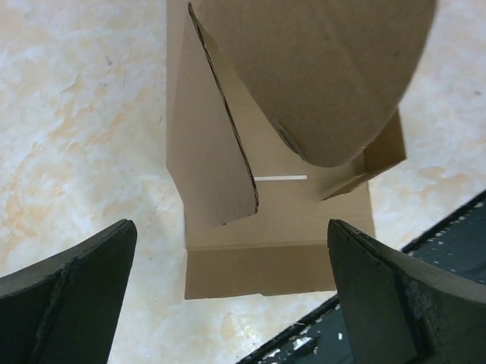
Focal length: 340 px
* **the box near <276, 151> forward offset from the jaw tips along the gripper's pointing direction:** 16 cm
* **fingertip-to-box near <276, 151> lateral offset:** 4 cm right
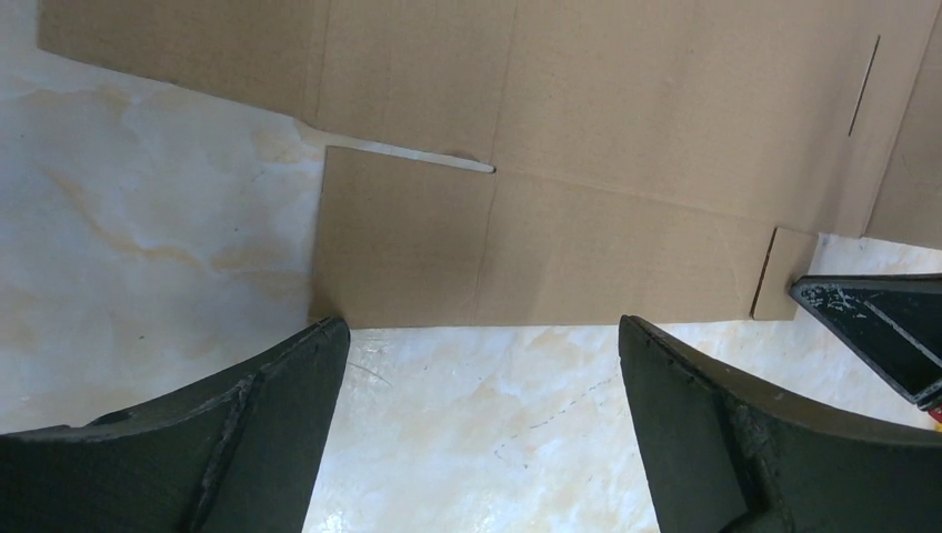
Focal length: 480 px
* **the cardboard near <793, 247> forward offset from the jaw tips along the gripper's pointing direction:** 12 cm
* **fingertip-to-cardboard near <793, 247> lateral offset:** 19 cm right
